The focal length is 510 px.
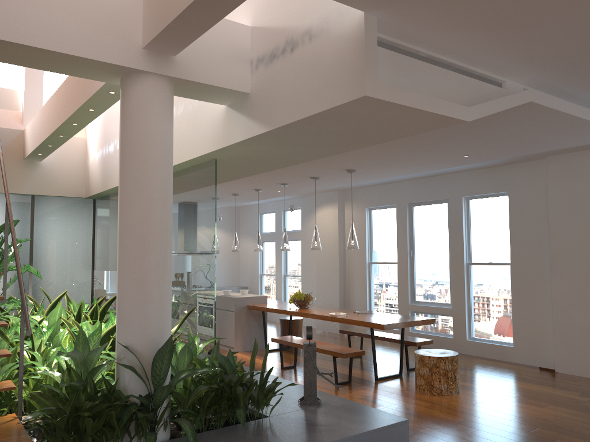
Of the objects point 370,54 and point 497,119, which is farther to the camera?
point 497,119

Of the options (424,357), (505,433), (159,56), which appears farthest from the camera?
(424,357)

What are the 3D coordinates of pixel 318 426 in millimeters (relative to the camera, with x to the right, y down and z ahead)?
(152, 1306, 3239)

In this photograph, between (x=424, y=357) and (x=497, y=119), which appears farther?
(x=424, y=357)

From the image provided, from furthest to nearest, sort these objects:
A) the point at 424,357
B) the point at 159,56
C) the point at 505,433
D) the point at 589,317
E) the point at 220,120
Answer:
the point at 589,317, the point at 424,357, the point at 505,433, the point at 220,120, the point at 159,56

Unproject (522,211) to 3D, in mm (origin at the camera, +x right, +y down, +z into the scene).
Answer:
(3070, -128, 6902)

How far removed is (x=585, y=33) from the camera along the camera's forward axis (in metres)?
2.91

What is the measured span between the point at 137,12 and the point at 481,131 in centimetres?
294

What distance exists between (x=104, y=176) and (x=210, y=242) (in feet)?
8.77

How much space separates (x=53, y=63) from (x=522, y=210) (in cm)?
601

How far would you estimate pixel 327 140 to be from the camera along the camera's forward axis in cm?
361

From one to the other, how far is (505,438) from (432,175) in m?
4.69

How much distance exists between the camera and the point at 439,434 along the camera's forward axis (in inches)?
163

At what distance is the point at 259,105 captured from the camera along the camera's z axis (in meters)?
3.42

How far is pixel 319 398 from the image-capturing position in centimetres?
388

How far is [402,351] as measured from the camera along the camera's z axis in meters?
6.21

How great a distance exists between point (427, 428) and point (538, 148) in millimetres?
2957

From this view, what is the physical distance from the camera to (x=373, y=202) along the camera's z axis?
9.18 meters

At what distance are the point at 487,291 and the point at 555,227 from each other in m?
1.43

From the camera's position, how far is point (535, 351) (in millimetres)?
6684

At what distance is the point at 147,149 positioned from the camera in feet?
10.1

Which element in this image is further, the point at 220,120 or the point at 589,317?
the point at 589,317

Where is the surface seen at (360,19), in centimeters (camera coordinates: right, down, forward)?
(34, -105, 265)
